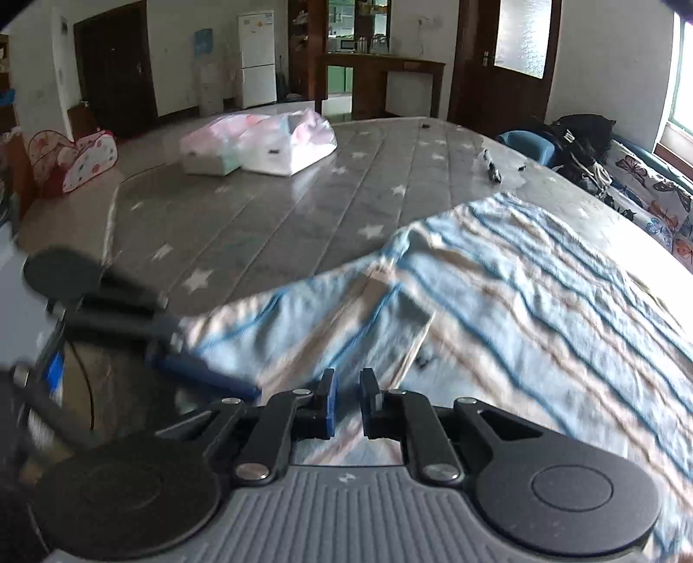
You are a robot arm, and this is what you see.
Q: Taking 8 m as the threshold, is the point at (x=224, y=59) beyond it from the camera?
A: Nope
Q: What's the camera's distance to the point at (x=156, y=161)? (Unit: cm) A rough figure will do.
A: It's roughly 246 cm from the lens.
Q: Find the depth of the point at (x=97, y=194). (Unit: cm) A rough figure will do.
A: Depth: 206 cm.
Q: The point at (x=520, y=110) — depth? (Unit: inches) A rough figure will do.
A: 72 in from the camera.
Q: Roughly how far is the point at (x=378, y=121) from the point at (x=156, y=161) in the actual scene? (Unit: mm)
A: Best guess: 2790 mm.
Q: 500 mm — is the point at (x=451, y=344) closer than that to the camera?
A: Yep
